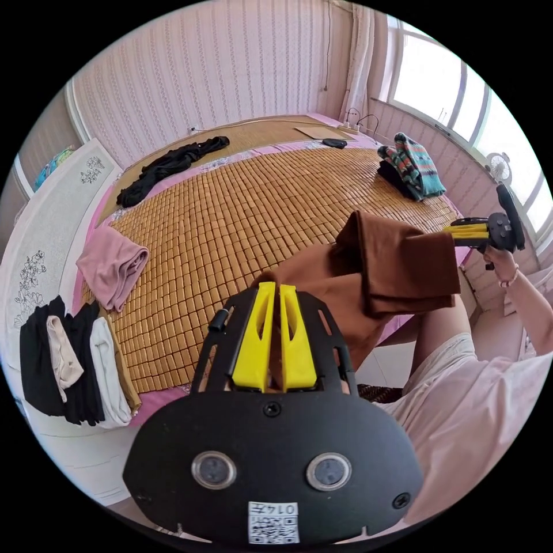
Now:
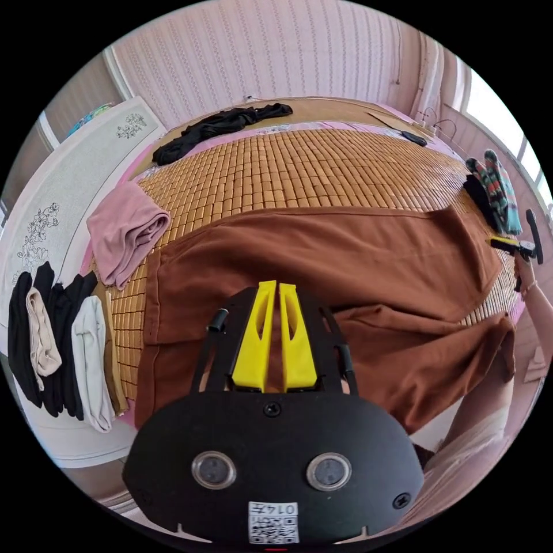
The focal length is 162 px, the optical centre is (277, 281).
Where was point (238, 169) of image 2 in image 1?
[191, 206]
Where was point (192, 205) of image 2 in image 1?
[163, 240]
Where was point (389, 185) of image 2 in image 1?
[301, 196]
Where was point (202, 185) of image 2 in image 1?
[166, 223]
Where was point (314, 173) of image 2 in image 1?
[245, 200]
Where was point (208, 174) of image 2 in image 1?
[169, 213]
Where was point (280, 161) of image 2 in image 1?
[220, 195]
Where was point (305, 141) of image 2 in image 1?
[238, 173]
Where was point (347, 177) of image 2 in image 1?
[268, 198]
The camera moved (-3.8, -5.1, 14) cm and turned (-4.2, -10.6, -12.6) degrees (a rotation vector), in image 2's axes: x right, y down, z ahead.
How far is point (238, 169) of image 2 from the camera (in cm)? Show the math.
In image 1: (191, 206)
Lens distortion: too large to triangulate
Estimated depth ~ 33.3 cm
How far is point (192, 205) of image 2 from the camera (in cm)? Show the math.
In image 1: (163, 240)
Lens distortion: too large to triangulate
Estimated depth ~ 30.3 cm
